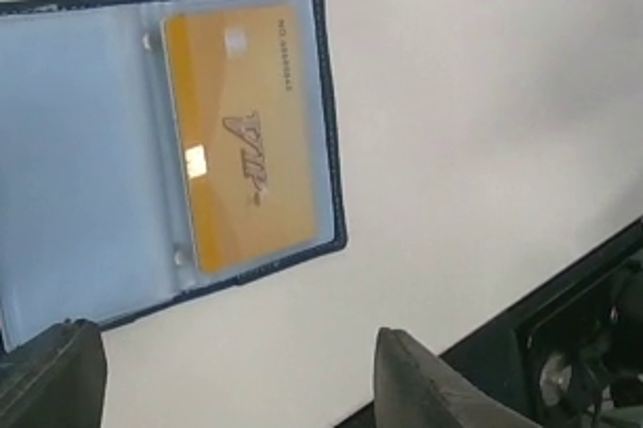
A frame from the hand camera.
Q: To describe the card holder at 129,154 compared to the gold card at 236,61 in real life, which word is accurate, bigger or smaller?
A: bigger
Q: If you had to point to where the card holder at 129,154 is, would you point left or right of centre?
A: left
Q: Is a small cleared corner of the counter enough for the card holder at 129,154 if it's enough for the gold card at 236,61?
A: no
